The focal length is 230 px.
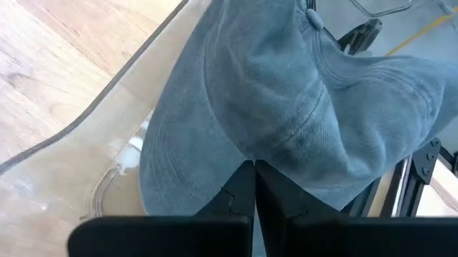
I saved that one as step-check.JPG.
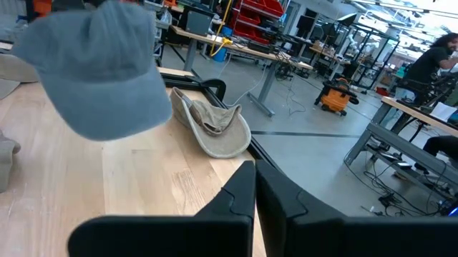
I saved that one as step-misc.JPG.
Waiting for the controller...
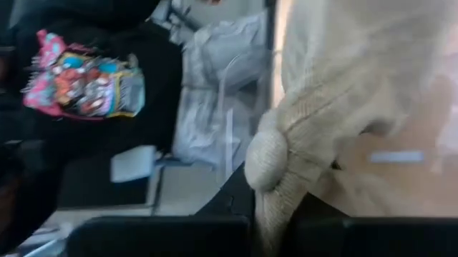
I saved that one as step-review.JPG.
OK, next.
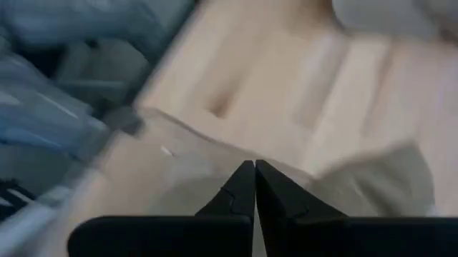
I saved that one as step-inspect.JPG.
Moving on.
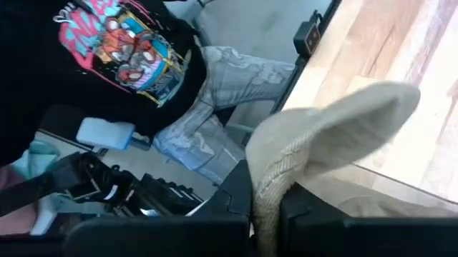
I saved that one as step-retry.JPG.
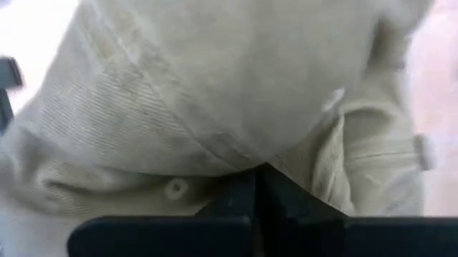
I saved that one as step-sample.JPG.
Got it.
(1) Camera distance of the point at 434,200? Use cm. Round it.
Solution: 15
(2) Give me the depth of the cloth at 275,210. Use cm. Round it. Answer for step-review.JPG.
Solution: 6
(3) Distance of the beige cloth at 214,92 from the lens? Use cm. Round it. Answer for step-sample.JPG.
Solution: 9
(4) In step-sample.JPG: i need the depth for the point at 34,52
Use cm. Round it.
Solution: 17
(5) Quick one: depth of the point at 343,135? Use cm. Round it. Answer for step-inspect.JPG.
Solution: 24
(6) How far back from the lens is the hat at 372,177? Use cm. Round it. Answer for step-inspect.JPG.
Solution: 23
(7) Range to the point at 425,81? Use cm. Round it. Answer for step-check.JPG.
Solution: 12
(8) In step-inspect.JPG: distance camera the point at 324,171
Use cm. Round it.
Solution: 23
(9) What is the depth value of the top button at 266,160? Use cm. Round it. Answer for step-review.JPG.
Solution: 7
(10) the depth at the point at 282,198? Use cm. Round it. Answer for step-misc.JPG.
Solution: 7
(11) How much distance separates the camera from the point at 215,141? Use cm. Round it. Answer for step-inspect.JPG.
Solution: 24
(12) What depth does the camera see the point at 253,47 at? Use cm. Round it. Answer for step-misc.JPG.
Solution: 263
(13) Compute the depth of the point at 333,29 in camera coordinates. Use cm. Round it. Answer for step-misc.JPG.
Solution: 479
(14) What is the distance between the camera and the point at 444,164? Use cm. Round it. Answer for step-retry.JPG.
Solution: 30
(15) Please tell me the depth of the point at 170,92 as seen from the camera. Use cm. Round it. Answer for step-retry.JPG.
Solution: 72
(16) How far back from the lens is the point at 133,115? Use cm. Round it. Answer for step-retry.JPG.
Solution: 70
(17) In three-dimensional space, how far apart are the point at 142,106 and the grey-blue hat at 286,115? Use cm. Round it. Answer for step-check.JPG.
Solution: 12
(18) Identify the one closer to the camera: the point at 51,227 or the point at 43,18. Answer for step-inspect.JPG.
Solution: point at 51,227
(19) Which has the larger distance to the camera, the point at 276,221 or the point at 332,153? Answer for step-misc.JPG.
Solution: point at 332,153
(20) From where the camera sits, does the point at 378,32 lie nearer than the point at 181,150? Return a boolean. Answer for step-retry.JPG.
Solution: true
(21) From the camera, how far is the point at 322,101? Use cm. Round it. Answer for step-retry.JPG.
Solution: 41
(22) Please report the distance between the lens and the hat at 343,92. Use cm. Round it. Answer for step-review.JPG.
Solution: 8
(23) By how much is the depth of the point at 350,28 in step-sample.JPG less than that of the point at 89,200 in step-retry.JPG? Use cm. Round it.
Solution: 35
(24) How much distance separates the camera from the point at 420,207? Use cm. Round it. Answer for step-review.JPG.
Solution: 19
